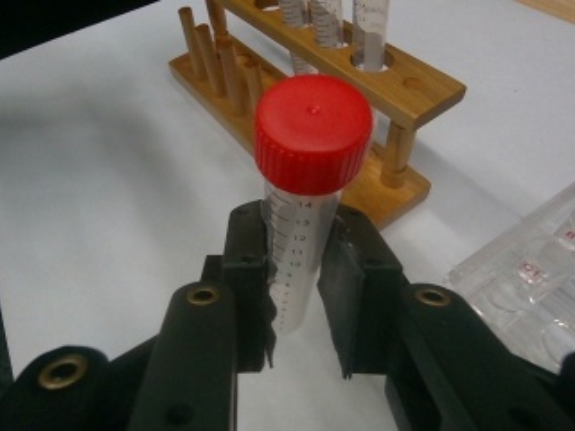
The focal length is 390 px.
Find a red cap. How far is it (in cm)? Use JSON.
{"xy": [313, 117], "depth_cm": 5.4}
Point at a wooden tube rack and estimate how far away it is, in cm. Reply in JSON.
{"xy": [403, 87], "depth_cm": 18.8}
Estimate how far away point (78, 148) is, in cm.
32.0
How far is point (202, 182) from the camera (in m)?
0.282
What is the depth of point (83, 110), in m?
0.349
